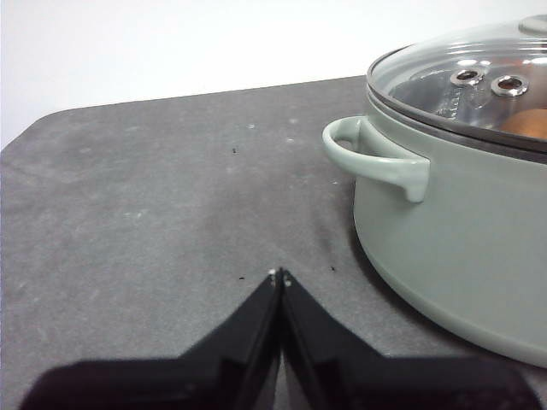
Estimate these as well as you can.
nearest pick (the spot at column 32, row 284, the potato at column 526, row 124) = potato at column 526, row 124
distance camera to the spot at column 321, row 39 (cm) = 72
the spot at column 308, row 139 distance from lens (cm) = 53
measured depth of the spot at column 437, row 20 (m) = 0.74
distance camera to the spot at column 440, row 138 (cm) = 19
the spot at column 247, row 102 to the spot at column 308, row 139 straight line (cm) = 20
